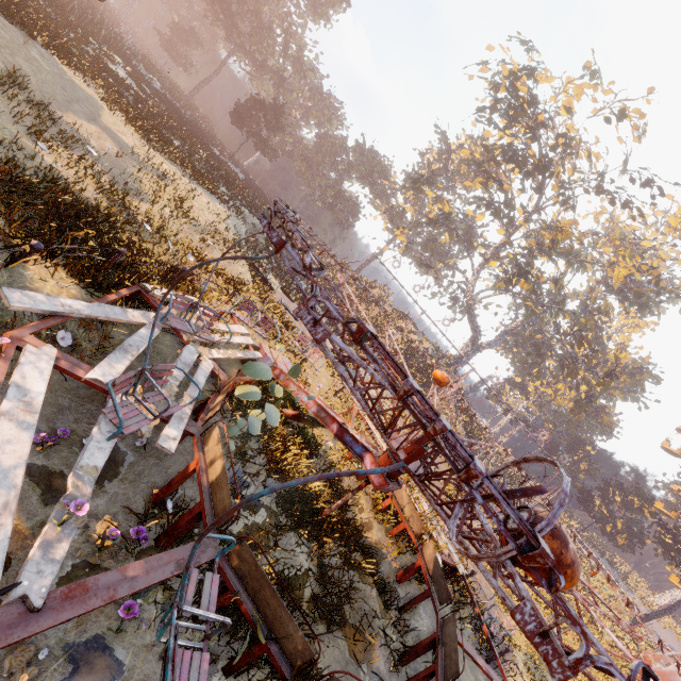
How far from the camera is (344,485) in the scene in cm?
955

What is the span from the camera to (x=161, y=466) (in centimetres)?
576

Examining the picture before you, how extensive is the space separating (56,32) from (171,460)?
66.1ft

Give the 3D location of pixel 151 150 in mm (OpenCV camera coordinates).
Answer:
(-8689, -8738, 15664)

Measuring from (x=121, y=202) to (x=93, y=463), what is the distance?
9096 mm

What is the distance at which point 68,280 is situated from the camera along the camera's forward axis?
6.12 m

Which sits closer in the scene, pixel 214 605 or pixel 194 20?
pixel 214 605

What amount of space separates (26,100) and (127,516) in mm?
11137

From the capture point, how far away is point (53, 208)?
23.0 feet

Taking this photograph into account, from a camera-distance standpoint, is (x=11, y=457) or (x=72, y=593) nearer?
(x=72, y=593)

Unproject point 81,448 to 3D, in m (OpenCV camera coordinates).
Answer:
(-3.88, 1.62, 5.10)

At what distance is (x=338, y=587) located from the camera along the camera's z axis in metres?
6.86

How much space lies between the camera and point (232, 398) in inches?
317

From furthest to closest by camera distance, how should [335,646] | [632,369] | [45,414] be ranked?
[632,369], [335,646], [45,414]

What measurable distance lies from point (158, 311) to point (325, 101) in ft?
224

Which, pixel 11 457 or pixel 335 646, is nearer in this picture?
pixel 11 457

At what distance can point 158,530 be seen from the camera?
503cm

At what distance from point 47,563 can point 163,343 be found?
494 cm

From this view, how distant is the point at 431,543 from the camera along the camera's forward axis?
8.84 m

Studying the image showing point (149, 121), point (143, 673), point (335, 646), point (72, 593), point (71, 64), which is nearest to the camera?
point (72, 593)

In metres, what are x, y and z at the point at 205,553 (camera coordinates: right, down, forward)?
(-1.62, 2.57, 4.11)

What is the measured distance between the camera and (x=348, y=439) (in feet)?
24.2

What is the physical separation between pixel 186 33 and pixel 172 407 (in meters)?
63.9
